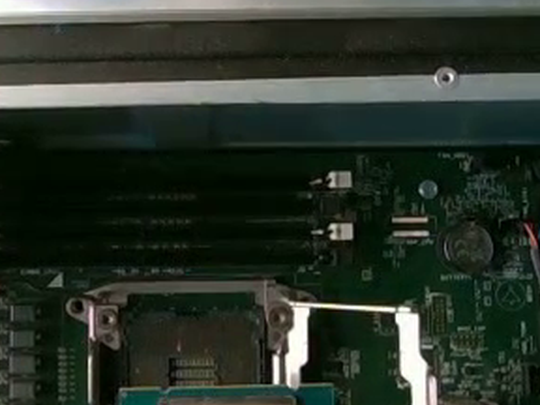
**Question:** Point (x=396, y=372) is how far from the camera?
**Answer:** 12.3 inches

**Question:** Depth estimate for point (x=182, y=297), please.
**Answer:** 11.9 inches

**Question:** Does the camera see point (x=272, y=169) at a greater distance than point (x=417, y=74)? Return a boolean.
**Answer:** true

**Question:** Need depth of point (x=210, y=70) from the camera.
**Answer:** 6.4 inches

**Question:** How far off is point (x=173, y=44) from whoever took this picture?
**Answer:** 6.3 inches

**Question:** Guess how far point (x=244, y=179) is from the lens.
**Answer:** 12.1 inches

